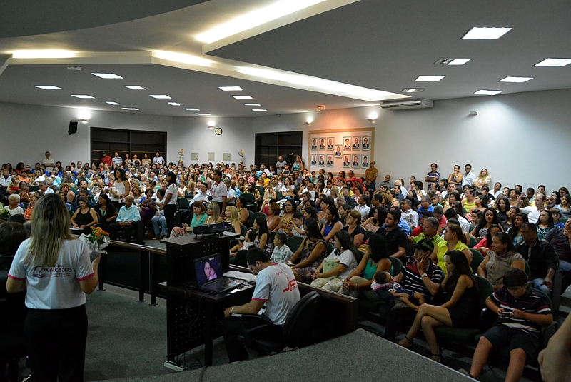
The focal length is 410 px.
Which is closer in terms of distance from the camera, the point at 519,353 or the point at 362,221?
the point at 519,353

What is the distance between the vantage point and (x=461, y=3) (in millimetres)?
4391

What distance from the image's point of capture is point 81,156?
56.3ft

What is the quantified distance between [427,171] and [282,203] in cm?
571

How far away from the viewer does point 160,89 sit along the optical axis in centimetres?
1121

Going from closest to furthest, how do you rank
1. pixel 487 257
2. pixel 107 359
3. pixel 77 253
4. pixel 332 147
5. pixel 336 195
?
pixel 77 253, pixel 107 359, pixel 487 257, pixel 336 195, pixel 332 147

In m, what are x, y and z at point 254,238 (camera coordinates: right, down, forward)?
(-0.44, 0.68, 5.82)

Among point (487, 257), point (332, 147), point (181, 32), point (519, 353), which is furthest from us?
point (332, 147)

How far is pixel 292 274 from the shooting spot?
320 cm

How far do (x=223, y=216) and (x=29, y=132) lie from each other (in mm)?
12733

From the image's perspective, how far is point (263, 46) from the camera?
252 inches

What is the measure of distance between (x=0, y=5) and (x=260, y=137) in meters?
14.6

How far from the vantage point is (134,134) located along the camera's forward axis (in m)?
18.6

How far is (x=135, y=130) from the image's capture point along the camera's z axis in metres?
18.4

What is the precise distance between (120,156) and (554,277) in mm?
17581

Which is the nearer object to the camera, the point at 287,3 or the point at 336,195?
the point at 287,3

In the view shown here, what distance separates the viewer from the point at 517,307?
3.07 m

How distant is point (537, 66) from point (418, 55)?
2347 millimetres

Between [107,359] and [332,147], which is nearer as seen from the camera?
[107,359]

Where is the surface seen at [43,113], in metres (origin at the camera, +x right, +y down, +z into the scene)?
(-9.51, -3.06, 16.09)

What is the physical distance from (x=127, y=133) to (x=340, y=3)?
15.8 metres

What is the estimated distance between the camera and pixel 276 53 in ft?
22.4

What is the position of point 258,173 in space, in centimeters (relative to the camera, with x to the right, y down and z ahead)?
(-101, -63, 1508)
